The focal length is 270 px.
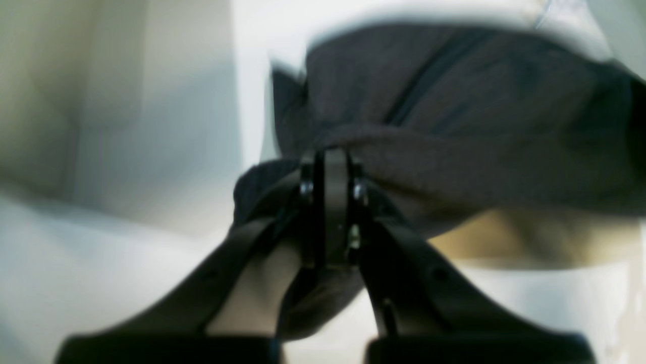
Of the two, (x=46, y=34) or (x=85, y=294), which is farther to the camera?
(x=46, y=34)

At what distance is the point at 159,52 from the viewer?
0.380m

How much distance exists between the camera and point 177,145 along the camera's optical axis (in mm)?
337

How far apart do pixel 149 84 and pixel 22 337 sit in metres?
0.303

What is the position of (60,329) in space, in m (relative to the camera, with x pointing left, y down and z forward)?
(0.255, 0.138, 0.255)

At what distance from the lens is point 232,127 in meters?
0.352

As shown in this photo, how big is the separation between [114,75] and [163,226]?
227 mm

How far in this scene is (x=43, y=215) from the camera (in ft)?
0.957

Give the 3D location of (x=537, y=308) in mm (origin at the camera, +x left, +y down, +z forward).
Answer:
(-237, 140, 308)

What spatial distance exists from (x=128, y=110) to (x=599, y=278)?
615 mm

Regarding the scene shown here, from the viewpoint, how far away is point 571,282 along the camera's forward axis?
315 mm

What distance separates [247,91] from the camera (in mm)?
371

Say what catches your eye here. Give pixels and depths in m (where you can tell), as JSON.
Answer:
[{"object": "t-shirt", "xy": [453, 116]}, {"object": "table", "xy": [101, 283], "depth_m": 0.273}]

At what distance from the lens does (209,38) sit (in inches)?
15.61

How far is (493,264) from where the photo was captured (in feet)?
1.000

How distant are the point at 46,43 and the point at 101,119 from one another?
0.158 metres

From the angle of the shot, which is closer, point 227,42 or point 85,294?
point 85,294
